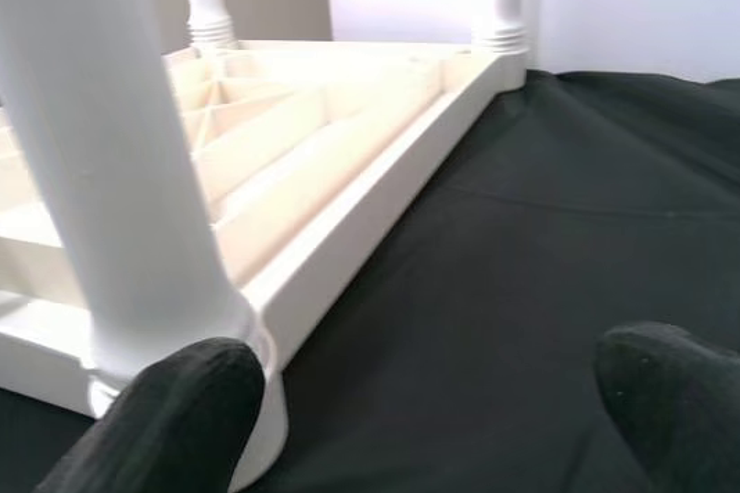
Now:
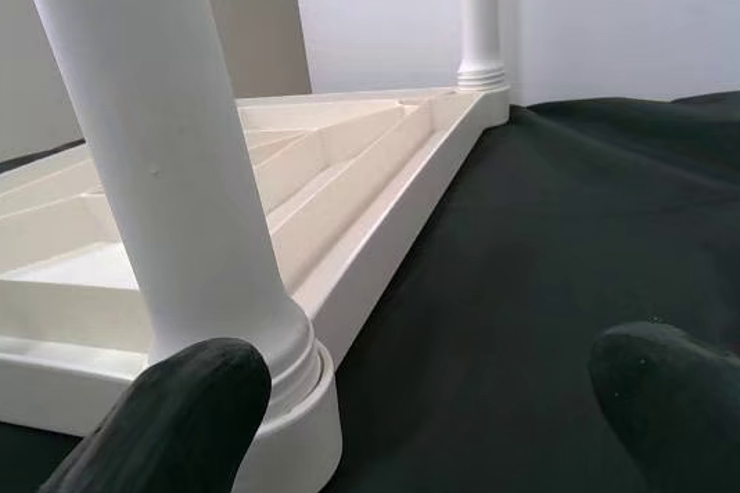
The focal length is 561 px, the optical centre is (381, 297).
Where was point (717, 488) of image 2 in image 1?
on the gripper
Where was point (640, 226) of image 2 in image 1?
[641, 227]
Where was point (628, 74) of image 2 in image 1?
[660, 46]
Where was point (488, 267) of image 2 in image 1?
[460, 263]
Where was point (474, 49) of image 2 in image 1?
[495, 6]
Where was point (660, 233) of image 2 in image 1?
[660, 237]
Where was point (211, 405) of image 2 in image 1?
on the gripper
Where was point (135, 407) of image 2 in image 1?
on the gripper
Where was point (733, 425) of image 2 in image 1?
on the gripper
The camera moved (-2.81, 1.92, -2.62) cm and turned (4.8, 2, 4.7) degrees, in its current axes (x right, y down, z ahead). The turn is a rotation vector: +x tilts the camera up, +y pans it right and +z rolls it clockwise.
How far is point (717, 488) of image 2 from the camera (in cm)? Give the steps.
Match in image 1: it moves with the camera, so can't triangulate
Depth ≈ 6.8 cm
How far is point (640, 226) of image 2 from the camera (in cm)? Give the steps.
Match in image 1: (641, 227)
Lens distortion: small
With the camera's turn undone = (641, 227) rotated by (-4.8, -2, -4.7) degrees = (611, 255)
Shift in x = 611 − 640 = -29 px
Pixels from centre = 611 − 381 = 230 px
Depth = (focal length × move right − pixels from centre × move ahead) ÷ shift = (561 × (-2.81) − 230 × (-2.62)) ÷ (-29) = (-1576.41 − (-602.6)) ÷ (-29) = -973.81 ÷ (-29) = 33.6 cm
